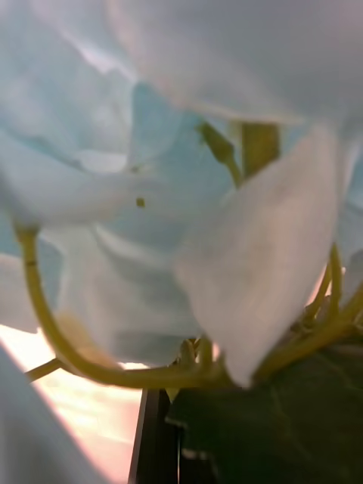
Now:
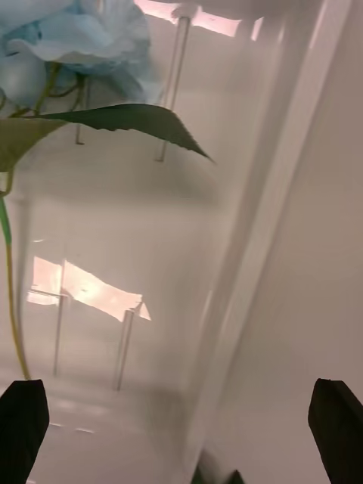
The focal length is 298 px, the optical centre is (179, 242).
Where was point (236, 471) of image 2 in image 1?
out of view
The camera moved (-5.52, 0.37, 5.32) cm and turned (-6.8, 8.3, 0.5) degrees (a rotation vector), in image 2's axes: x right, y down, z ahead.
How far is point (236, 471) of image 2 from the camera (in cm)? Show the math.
Match in image 1: out of view, so can't triangulate
Depth: about 27.0 cm
